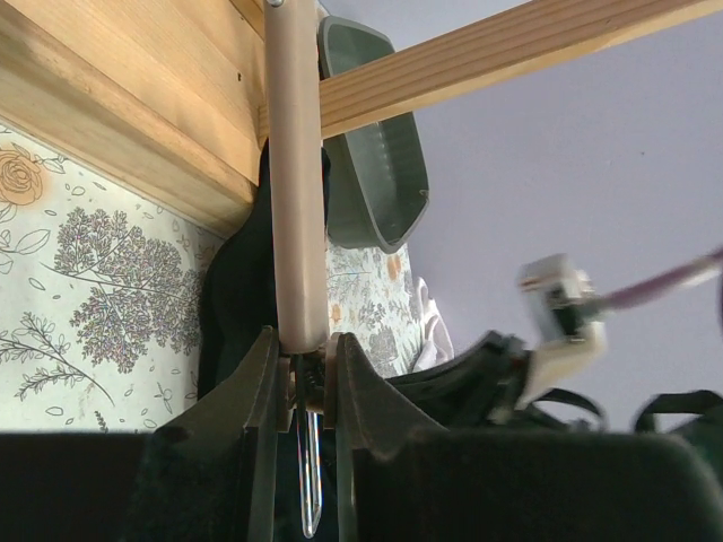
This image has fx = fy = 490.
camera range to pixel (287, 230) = 13 centimeters
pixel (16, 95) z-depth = 19 centimeters
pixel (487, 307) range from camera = 87 centimeters
